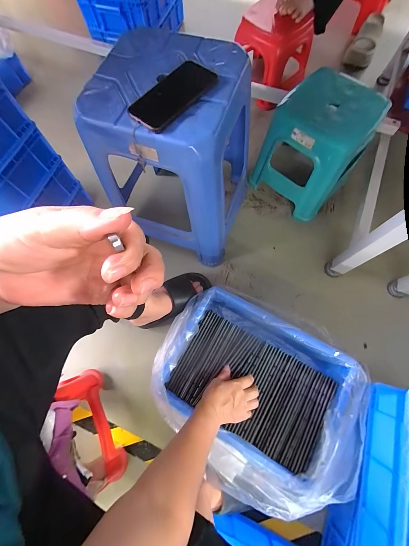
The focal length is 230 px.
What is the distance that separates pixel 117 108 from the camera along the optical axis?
1.351 feet

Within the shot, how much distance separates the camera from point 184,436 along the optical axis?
37.0 cm

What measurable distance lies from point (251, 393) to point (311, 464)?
0.202m

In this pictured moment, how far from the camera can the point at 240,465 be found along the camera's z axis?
1.548 ft

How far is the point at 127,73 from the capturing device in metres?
0.432

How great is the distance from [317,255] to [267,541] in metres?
0.754

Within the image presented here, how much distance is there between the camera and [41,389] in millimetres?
338

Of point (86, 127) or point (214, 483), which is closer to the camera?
point (86, 127)

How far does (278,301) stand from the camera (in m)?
0.704

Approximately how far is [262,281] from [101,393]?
0.587 m

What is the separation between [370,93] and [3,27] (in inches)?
61.75

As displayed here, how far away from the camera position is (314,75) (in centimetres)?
60.3

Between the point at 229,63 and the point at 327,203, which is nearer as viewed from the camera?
the point at 229,63

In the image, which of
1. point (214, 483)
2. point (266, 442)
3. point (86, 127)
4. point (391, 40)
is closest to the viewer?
point (86, 127)

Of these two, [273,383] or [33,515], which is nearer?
[33,515]

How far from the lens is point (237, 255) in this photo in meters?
0.781

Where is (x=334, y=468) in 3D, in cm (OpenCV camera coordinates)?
(26.6, 39.9, 46.3)

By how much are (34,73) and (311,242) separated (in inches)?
62.72

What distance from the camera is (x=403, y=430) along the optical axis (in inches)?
17.10

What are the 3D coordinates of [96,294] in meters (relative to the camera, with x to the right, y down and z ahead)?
(-0.094, 0.018, 0.196)

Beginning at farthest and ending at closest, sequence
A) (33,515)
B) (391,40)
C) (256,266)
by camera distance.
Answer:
(391,40)
(256,266)
(33,515)

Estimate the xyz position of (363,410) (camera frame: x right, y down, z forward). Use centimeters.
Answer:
(36.0, 31.2, 51.2)

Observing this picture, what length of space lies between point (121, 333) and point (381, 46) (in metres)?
2.032
